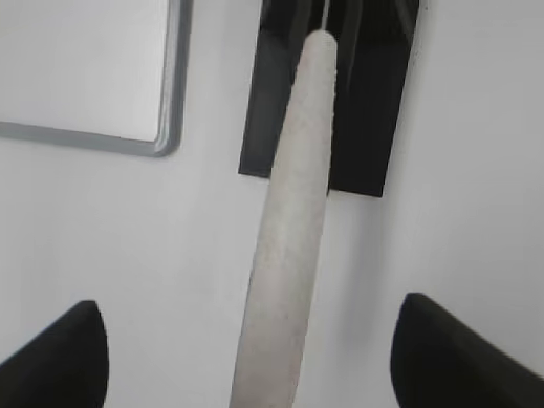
How much space is there between your fingertips and the pale handle at 280,262? Report lengths in m. Return JSON.
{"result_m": 0.030}

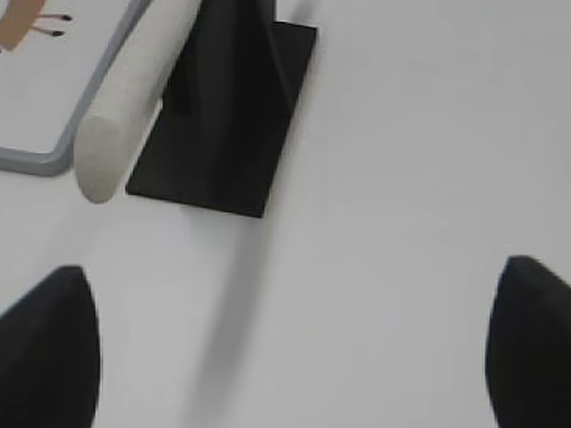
How much space is there between your fingertips and the knife stand at 233,53? Report lengths in m. Return JSON.
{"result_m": 0.301}

